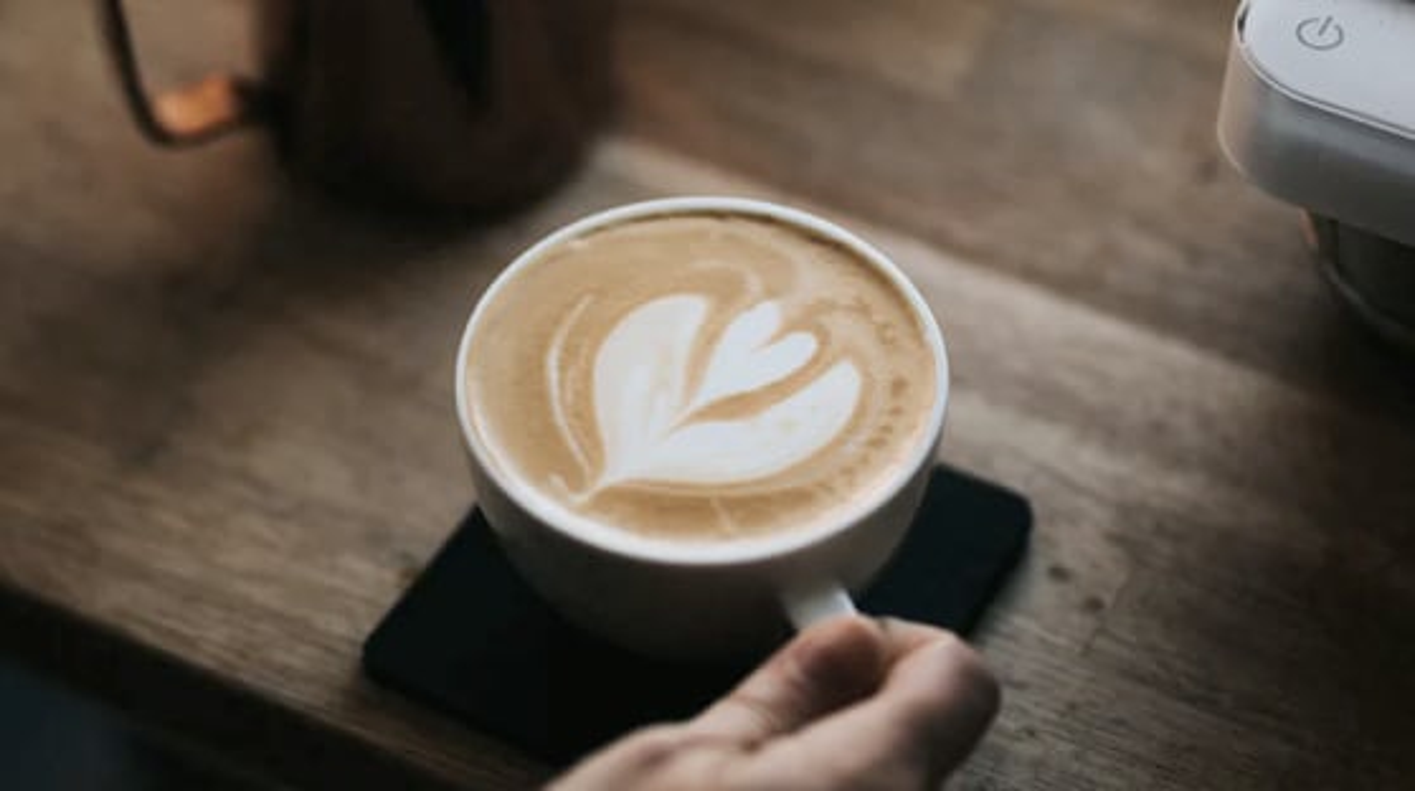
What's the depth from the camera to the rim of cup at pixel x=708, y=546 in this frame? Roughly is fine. Looking through the camera, the rim of cup at pixel x=708, y=546 is about 52 centimetres away.
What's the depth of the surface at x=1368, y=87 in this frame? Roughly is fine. Looking through the camera, the surface at x=1368, y=87 is about 56 centimetres away.
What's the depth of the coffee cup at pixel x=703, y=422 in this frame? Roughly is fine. Looking through the camera, the coffee cup at pixel x=703, y=422 is about 55 centimetres away.
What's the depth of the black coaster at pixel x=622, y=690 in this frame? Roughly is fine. Looking through the camera, the black coaster at pixel x=622, y=690 is about 57 centimetres away.
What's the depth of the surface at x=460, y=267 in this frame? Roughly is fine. Looking through the camera, the surface at x=460, y=267 is about 68 centimetres away.
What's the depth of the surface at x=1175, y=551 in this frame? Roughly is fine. Looking through the camera, the surface at x=1175, y=551 is about 61 centimetres away.
